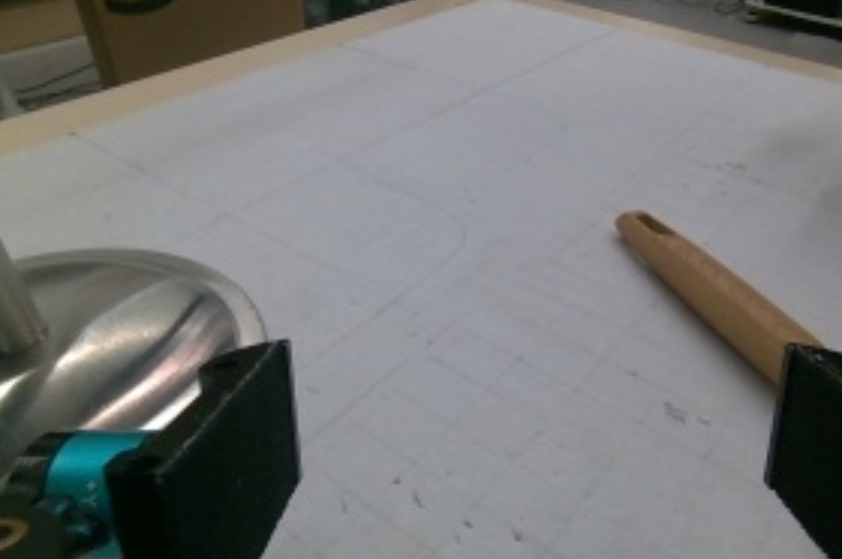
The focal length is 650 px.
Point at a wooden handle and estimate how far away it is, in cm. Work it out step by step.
Pixel: (741, 314)
Opposite edges: (696, 310), (728, 270)
Size in pixels = √((728 - 696)² + (310 - 270)²) = 51 px
Physical size ≈ 2.0 cm
Distance from the camera = focal length · physical size / size in pixels = 650 · 2.0 / 51 = 25.5 cm
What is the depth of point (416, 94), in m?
0.419
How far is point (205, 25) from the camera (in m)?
1.658
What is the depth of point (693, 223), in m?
0.313
